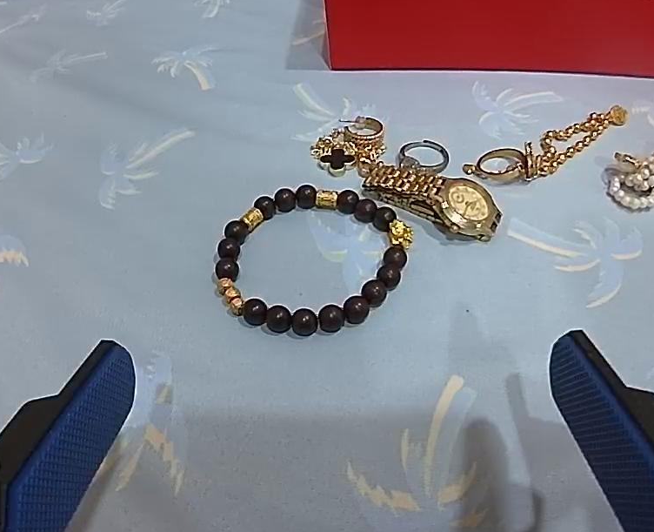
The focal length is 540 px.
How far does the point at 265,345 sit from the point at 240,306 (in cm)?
1.5

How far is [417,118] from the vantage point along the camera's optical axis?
230mm

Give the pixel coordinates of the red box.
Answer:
(530,30)

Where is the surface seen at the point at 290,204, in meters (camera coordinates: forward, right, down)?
(0.196, -0.014, -0.023)

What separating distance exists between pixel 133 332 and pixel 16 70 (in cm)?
24.3

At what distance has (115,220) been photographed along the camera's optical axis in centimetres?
19.9

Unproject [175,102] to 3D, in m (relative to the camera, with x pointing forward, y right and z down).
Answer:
(0.252, -0.077, -0.080)

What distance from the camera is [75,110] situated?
0.255 metres

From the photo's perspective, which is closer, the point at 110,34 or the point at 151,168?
the point at 151,168

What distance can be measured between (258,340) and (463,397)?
6.3 cm

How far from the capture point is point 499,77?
0.248 metres

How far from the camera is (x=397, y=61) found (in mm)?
254

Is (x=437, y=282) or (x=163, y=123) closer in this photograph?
(x=437, y=282)

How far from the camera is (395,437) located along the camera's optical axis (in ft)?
0.459

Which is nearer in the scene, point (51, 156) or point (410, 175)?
point (410, 175)

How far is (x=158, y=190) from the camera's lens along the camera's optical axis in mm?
209

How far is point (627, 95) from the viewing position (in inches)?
9.21

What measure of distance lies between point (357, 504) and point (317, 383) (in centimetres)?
3.8
